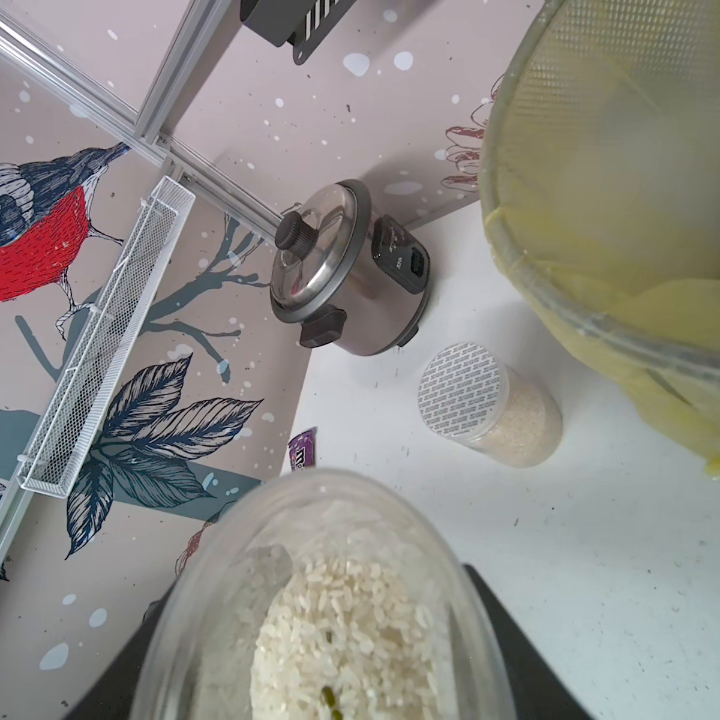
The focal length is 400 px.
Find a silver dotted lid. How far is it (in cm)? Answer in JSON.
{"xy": [461, 381], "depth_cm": 35.8}
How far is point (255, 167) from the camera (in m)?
0.730
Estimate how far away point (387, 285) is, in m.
0.532
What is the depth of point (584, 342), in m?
0.137
